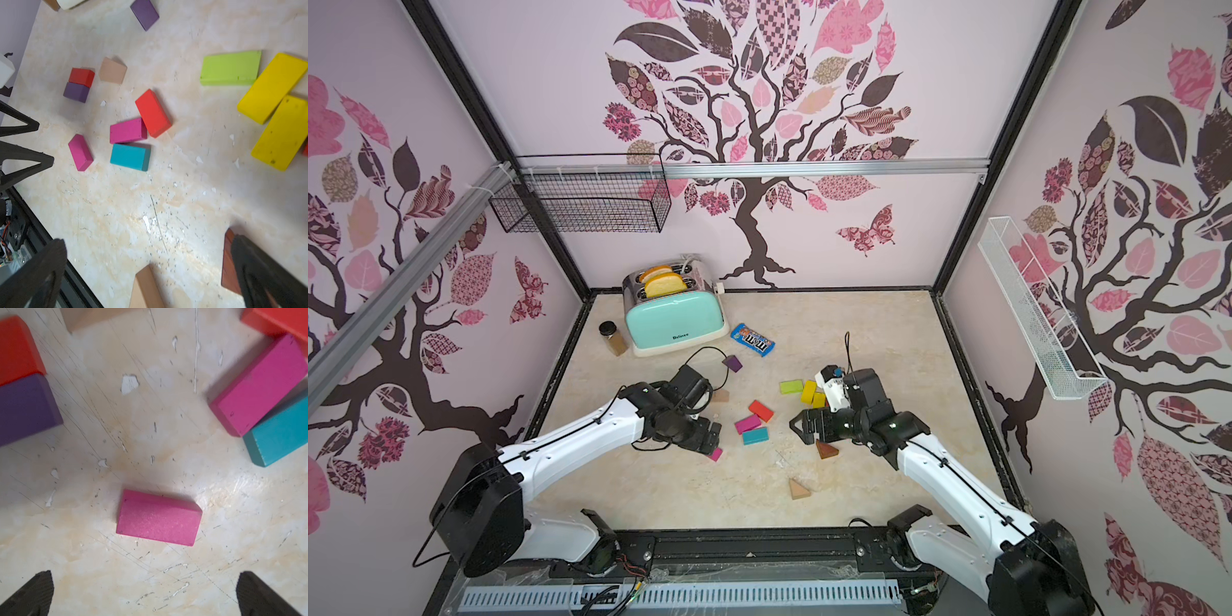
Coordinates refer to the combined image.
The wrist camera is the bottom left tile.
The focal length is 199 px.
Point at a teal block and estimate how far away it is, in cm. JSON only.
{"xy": [292, 425], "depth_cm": 13.9}
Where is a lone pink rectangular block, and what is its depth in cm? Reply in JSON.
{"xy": [159, 518], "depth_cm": 14.5}
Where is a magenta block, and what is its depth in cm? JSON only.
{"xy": [259, 392], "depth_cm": 13.2}
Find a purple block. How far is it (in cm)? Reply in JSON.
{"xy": [3, 415], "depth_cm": 12.1}
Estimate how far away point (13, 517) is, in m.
0.151
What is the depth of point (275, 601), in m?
0.075
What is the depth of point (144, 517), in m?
0.144
